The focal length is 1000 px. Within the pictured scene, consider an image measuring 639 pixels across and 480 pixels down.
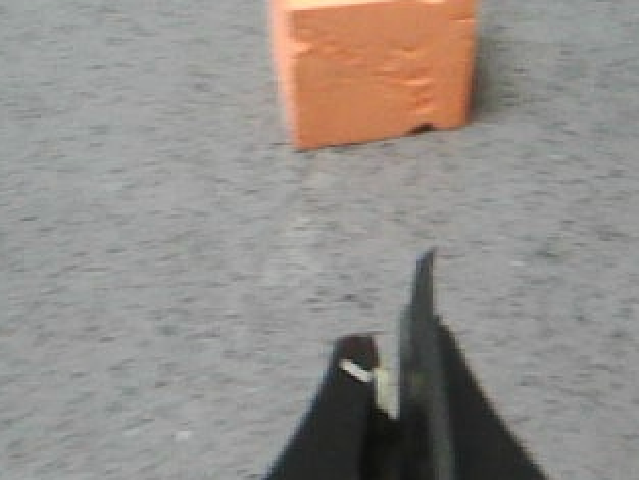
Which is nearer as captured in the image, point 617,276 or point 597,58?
point 617,276

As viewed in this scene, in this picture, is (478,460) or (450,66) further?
(450,66)

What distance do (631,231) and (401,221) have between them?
0.074m

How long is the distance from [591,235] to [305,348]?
0.328 ft

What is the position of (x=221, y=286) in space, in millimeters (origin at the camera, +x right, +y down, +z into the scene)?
(-30, 14, 312)

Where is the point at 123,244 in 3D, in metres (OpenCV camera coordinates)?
(-0.062, 0.001, 0.325)

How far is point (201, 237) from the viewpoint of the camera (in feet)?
1.069

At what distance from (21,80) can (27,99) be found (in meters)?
0.012

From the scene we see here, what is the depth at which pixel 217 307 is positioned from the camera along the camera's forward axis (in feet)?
1.004

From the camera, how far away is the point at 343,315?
0.992 feet

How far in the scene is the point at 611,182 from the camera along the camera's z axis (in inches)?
13.27

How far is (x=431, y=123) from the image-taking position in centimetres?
35.4

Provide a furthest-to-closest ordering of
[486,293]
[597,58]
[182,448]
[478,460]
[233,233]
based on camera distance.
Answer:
1. [597,58]
2. [233,233]
3. [486,293]
4. [182,448]
5. [478,460]

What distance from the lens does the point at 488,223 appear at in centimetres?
32.6

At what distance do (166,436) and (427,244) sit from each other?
9.9cm

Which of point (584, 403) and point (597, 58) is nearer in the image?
point (584, 403)

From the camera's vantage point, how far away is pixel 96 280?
31.5 cm

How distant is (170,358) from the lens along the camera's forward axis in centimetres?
29.4

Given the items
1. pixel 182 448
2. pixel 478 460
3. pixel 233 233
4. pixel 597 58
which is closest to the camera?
pixel 478 460

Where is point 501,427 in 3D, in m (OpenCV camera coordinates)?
(0.016, 0.017, 0.092)

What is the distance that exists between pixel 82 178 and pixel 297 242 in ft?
0.261

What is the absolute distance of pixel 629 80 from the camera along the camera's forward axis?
37.4cm

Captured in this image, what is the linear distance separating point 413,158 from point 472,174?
22mm
